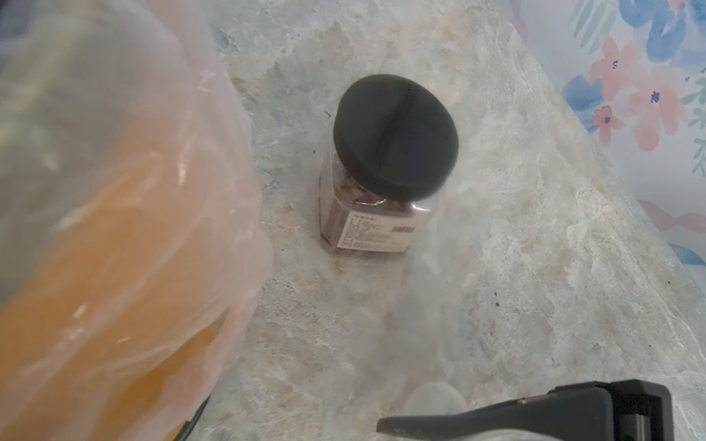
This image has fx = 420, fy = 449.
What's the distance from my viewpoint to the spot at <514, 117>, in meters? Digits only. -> 0.486
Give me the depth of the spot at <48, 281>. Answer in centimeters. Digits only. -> 8.6
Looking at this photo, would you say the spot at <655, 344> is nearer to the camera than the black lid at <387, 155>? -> no
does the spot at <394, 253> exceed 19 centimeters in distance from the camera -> yes
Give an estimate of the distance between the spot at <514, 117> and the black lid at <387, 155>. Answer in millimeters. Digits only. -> 276
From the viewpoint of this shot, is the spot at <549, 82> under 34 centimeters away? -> no
